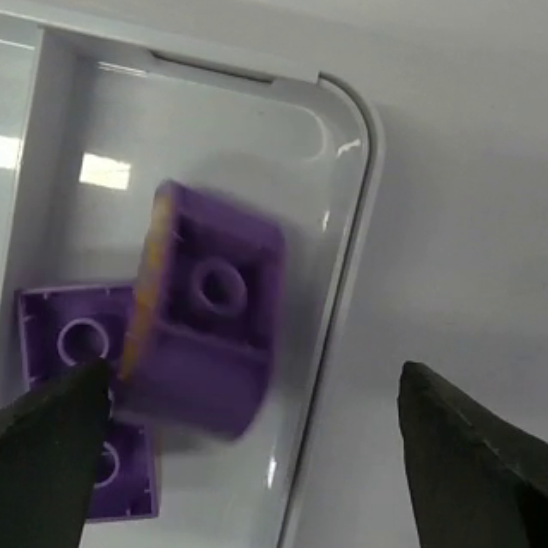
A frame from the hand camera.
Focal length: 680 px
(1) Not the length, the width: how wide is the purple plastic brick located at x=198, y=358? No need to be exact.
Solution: 0.04m
